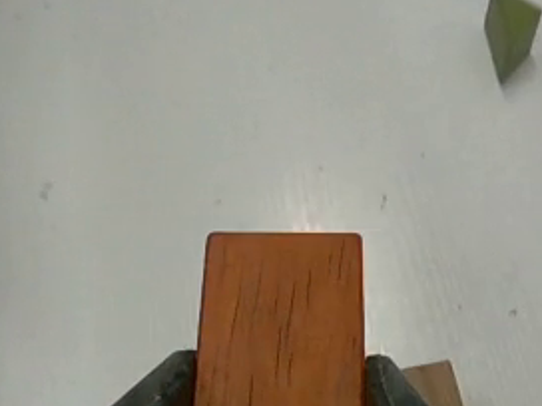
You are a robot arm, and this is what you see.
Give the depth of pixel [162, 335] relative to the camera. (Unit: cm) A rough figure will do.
From the lens, pixel [162, 335] is about 34 cm away.

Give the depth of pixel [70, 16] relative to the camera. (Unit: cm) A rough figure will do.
From the lens, pixel [70, 16] is about 43 cm away.

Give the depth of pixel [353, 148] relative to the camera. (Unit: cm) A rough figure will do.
From the lens, pixel [353, 148] is about 38 cm away.

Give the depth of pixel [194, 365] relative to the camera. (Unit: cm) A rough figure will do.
From the lens, pixel [194, 365] is about 14 cm away.

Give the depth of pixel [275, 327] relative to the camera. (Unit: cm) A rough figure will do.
From the lens, pixel [275, 327] is about 14 cm away.

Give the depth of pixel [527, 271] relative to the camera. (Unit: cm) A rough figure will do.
From the lens, pixel [527, 271] is about 34 cm away.

